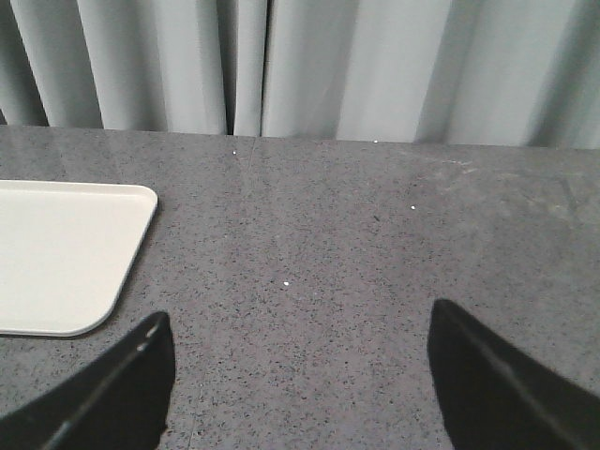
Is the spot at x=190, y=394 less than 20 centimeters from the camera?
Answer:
nope
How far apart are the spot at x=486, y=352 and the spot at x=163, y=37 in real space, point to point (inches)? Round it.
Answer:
26 inches
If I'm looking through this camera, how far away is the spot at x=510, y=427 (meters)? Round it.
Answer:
0.08 meters
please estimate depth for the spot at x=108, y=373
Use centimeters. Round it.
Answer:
8 centimeters
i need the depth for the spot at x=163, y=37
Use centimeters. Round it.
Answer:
64 centimeters
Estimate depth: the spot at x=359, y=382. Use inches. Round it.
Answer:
15 inches
